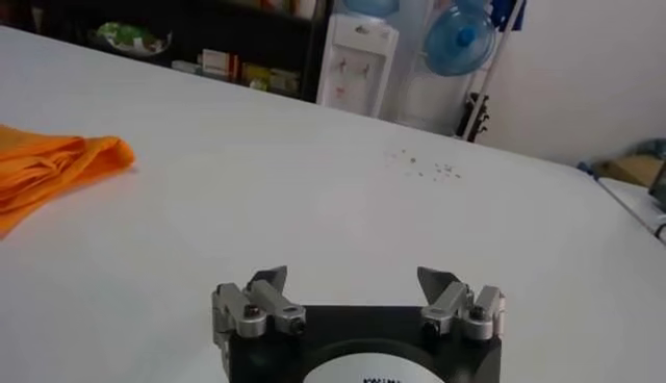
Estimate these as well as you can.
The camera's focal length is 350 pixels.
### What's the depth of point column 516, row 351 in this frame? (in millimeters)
264 millimeters.

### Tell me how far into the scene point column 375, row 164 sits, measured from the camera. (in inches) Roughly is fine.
19 inches.

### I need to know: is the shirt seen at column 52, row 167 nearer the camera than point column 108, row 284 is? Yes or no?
No.

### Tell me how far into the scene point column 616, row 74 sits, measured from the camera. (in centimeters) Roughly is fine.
166 centimeters.

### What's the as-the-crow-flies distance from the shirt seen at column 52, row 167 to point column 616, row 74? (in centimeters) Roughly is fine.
218 centimeters.

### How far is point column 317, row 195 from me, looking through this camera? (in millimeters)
396 millimeters.

